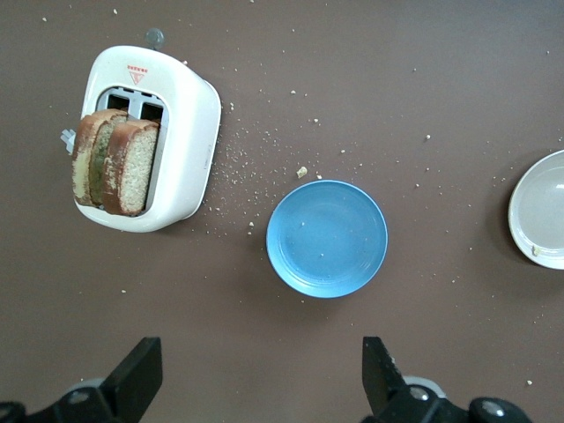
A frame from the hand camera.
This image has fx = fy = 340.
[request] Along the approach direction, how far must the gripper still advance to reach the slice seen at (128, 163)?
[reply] 0.195 m
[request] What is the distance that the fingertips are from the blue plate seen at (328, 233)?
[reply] 0.418 m
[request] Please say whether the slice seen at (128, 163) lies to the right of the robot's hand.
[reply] no
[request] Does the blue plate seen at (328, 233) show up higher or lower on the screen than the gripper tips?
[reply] higher
